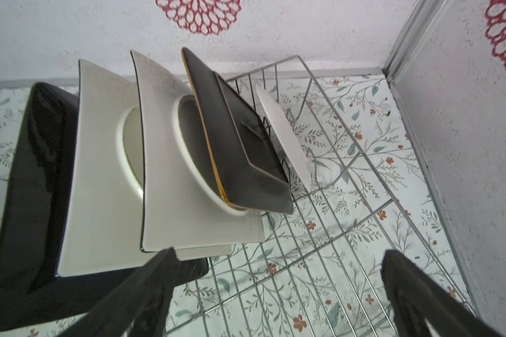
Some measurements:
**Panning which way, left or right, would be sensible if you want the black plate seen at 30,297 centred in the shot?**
left

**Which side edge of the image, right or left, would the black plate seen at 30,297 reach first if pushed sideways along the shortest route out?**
left

